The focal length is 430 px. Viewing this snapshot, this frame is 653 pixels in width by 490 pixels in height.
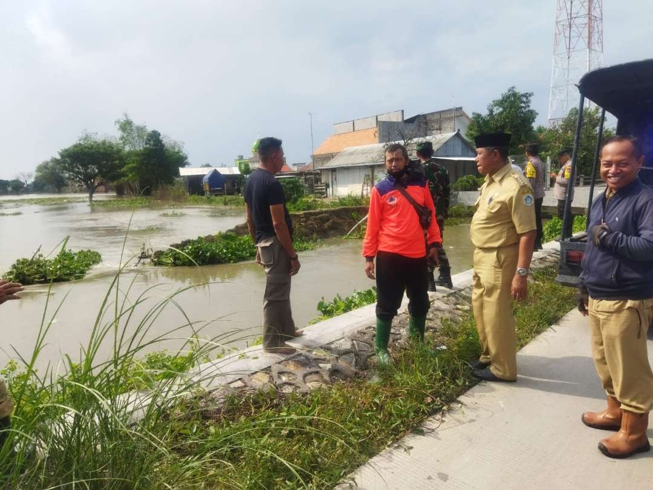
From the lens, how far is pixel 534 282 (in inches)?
224

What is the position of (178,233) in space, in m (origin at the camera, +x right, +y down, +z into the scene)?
(-5.60, -0.42, 16.44)

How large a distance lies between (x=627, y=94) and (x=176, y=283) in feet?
24.7

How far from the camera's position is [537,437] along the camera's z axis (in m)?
2.50

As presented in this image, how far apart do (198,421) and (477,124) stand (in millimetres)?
32466

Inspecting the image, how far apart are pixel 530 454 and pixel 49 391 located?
2405mm

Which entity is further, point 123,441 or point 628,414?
point 628,414

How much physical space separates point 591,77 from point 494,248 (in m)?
2.36

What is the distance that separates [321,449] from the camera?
90.7 inches

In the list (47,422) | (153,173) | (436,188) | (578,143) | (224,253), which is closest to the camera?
(47,422)

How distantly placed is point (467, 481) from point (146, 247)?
12.0m

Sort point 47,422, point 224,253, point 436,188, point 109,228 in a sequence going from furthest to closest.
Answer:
point 109,228 → point 224,253 → point 436,188 → point 47,422

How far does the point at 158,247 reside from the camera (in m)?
11.8

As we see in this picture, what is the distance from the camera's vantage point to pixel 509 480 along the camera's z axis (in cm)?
213

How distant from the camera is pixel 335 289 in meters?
7.38

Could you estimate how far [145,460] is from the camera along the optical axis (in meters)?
1.75

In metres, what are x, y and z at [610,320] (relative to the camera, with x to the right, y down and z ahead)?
(1.47, 0.39, 2.25)

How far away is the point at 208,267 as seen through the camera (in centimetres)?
995

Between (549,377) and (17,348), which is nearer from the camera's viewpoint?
(549,377)

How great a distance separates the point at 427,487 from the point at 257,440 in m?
0.87

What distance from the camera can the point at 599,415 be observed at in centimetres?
257

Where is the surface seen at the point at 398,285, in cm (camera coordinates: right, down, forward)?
(56, 32, 337)

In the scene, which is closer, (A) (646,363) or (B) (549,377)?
(A) (646,363)
